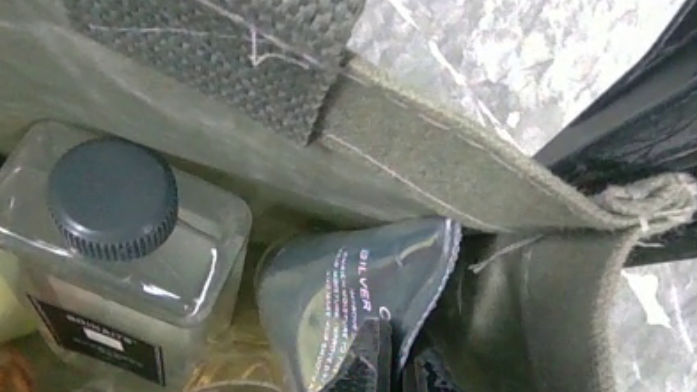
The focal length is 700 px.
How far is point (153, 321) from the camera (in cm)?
22.2
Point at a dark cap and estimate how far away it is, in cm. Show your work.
Pixel: (112, 190)
Endpoints: (46, 199), (178, 199)
Apparent size = 178 - 46 = 132 px
True size ≈ 3.5 cm
Depth = focal length * true size / apparent size = 700 * 3.5 / 132 = 18.6 cm
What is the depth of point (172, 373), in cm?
27.5
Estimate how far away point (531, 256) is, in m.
0.115
